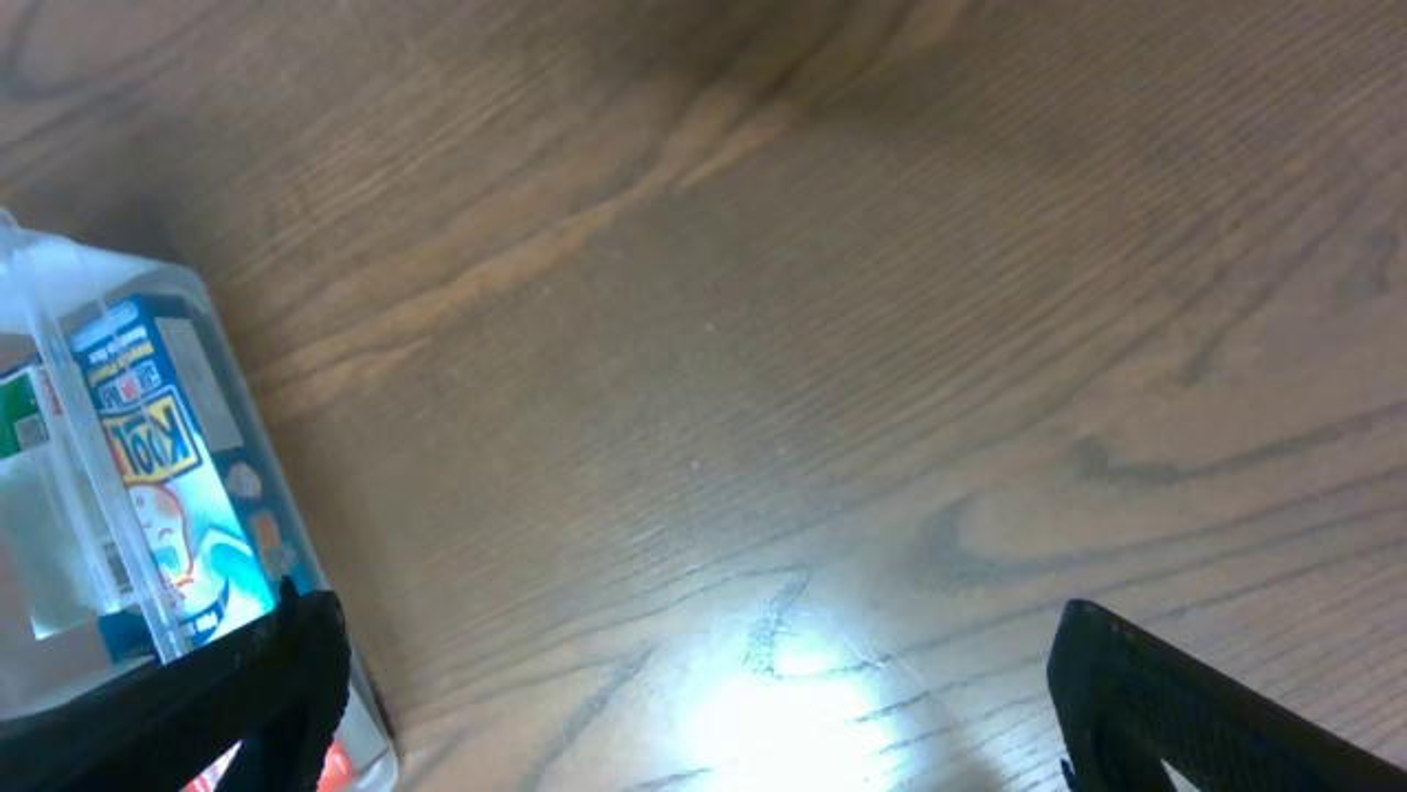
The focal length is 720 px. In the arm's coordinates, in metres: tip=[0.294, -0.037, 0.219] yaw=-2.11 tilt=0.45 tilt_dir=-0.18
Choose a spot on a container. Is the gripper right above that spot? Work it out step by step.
Container: at (154, 540)
Spot straight below the gripper: (787, 467)
Error right in the image ≈ -0.300 m
Error up in the image ≈ -0.038 m
Image right, in the arm's axes = (cos(yaw), sin(yaw)) = (cos(-2.11), sin(-2.11)) = (-0.513, -0.858)
Image up, in the arm's axes = (-sin(yaw), cos(yaw)) = (0.858, -0.513)
Move = error right * image right + error up * image up = -0.300 * (-0.513, -0.858) + (-0.038) * (0.858, -0.513) = (0.121, 0.277) m
New position = tip + move = (0.294, -0.037) + (0.121, 0.277) = (0.415, 0.240) m
Distance to move = sqrt(0.121^2 + 0.277^2) = 0.302 m
Lined up (within 0.02 m)? 0.302 >= 0.02, so no
